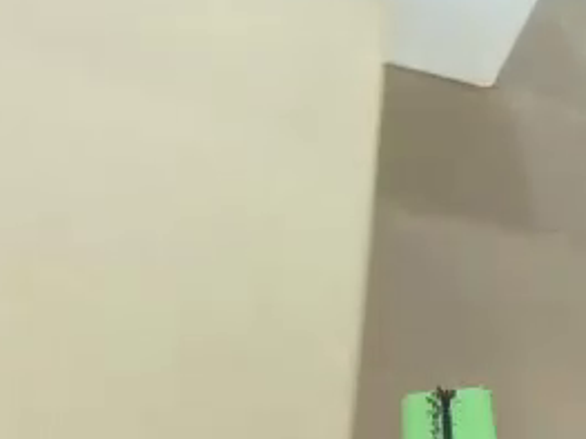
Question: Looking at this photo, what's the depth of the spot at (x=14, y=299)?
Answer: 21.9 centimeters

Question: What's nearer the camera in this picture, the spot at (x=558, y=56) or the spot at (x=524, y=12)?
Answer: the spot at (x=524, y=12)

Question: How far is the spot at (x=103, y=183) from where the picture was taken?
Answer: 26.1 centimeters

